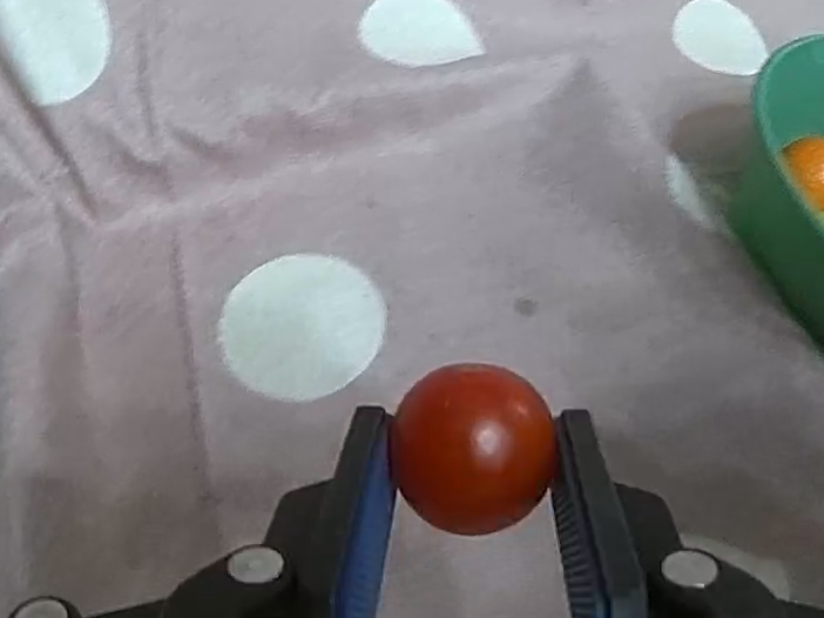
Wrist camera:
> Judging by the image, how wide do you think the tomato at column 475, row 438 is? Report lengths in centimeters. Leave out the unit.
2.6
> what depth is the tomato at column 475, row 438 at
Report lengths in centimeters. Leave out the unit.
10.4
